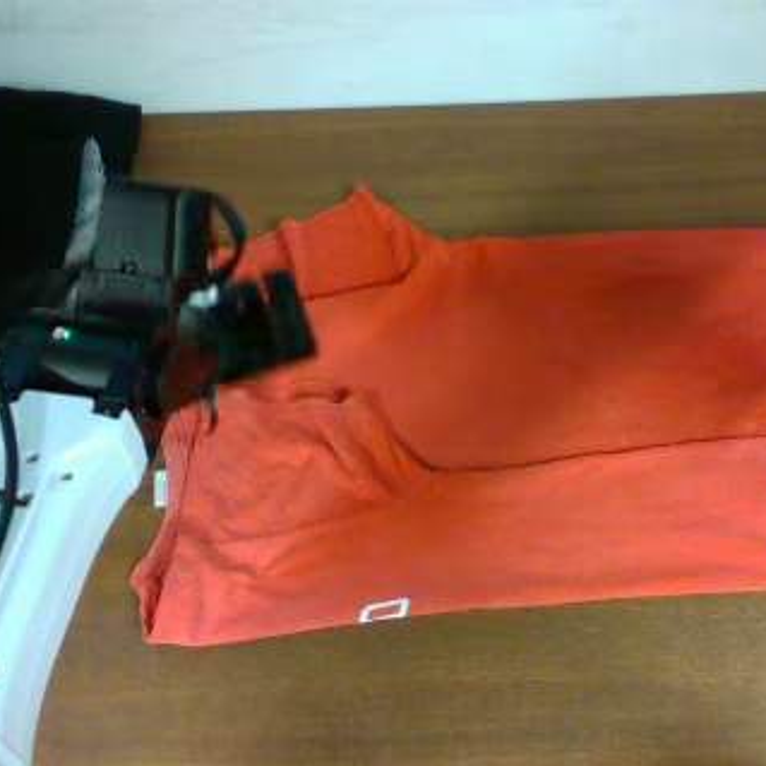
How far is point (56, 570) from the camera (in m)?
0.473
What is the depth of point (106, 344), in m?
0.527
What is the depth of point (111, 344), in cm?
52.7
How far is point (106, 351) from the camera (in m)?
0.525
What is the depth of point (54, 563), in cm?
47.0
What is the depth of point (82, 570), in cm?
50.2
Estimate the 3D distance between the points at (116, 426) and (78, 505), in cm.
4.2
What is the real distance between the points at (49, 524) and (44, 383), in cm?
7.6
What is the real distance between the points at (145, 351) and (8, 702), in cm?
17.5
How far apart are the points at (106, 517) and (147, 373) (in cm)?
7.2
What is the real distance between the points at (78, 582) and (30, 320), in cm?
13.3
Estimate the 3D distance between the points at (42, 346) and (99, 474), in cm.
7.4
